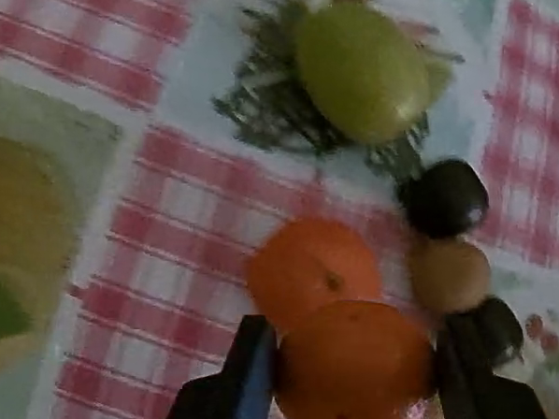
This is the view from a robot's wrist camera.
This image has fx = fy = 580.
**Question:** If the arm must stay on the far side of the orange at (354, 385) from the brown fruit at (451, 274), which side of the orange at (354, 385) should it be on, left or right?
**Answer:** left

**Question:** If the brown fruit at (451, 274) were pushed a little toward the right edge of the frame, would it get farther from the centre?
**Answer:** yes

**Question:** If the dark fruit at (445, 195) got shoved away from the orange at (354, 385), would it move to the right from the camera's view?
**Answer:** yes

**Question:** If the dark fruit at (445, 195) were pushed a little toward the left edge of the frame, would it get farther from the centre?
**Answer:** no

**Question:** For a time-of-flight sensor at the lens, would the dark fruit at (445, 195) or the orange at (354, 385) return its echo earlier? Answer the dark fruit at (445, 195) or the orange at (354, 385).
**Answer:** the orange

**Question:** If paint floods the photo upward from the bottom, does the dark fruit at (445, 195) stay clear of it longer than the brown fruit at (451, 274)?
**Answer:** yes

